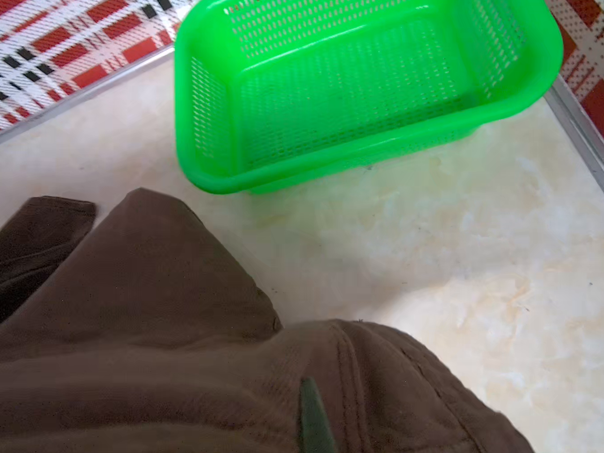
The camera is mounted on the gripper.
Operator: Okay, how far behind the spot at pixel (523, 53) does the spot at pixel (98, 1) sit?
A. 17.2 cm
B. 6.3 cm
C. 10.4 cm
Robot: A.
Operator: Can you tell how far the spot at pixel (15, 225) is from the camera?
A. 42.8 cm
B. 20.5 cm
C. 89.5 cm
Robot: A.
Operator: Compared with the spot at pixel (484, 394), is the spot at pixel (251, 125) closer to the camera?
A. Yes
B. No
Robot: B.
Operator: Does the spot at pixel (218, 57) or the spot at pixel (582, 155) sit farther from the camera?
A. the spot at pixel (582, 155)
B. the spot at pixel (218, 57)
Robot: B.
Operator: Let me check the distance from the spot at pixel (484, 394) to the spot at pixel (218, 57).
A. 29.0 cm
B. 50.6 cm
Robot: B.
